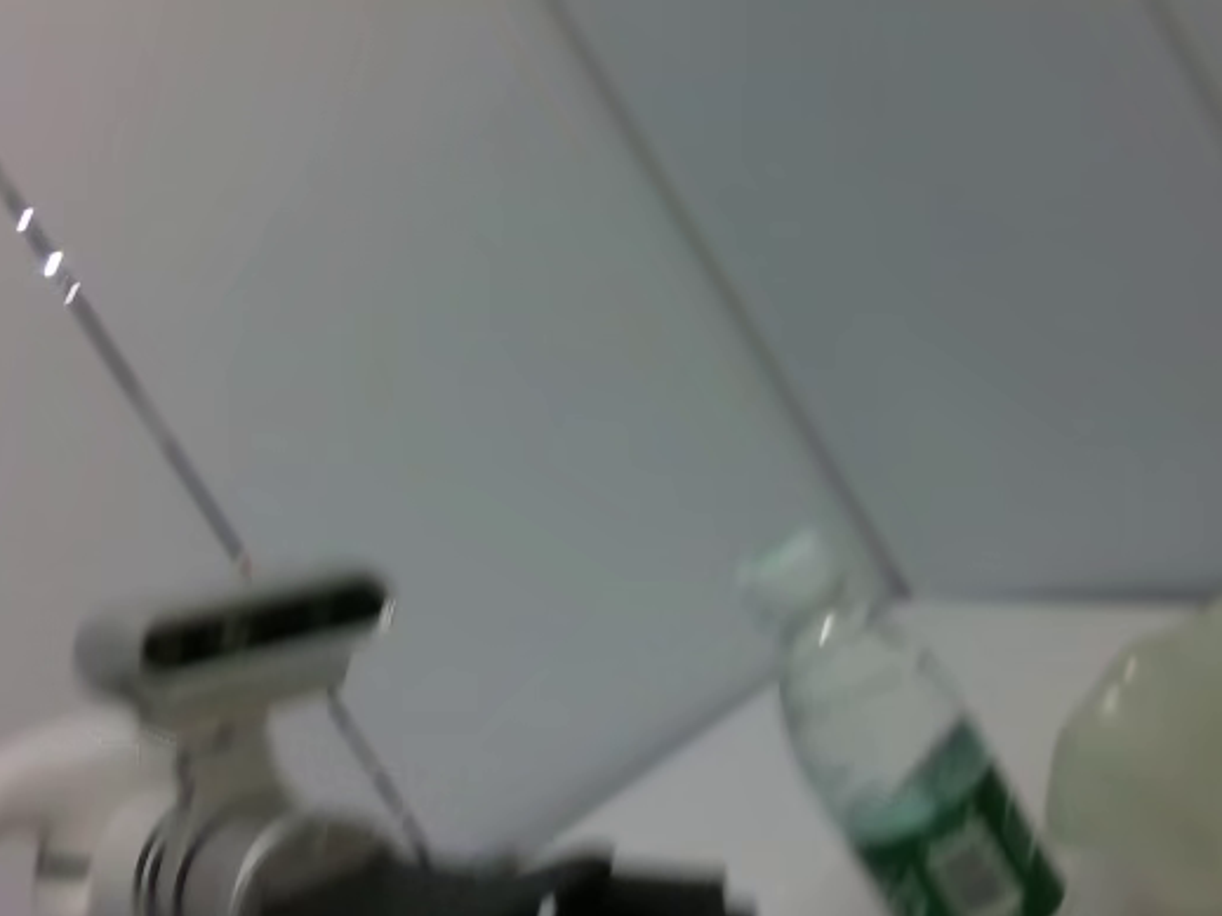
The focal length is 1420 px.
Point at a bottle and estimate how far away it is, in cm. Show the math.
Pixel: (893, 754)
Edge pixels: (836, 820), (981, 736)
Span in pixels = √((981 - 836)² + (820 - 736)²) = 168 px
True span ≈ 5.5 cm
Distance from the camera = focal length · true span / span in pixels = 1420 · 5.5 / 168 = 46.5 cm
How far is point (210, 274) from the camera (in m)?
0.840
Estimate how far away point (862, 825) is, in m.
0.465
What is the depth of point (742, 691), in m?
0.939
